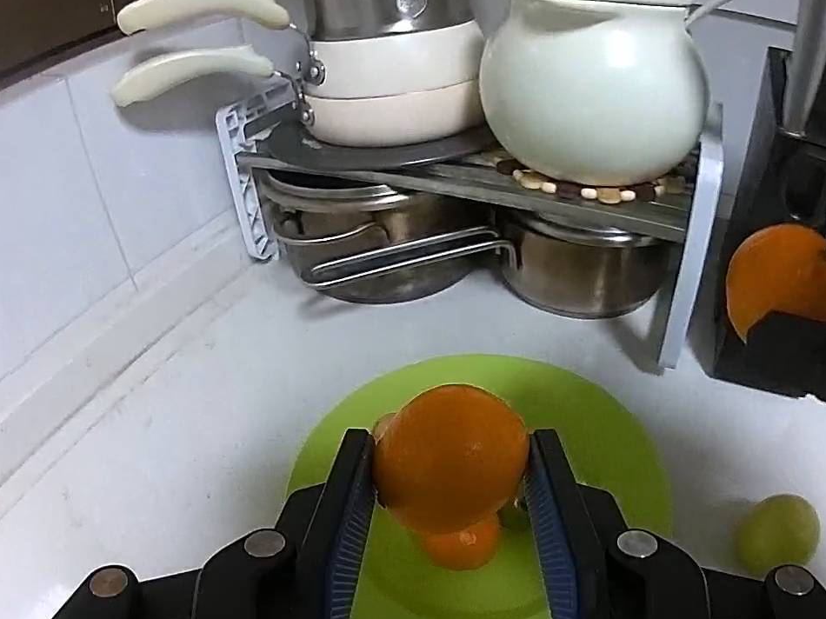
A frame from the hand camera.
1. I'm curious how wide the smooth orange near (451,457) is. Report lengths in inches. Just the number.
1.3
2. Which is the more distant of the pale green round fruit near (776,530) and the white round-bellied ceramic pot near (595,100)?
white round-bellied ceramic pot
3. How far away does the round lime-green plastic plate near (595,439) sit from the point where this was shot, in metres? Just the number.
0.315
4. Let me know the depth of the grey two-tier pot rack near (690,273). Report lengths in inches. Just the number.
11.9
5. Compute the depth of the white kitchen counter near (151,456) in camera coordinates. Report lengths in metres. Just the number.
0.327
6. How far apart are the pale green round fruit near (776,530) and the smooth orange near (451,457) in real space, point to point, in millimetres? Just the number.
225
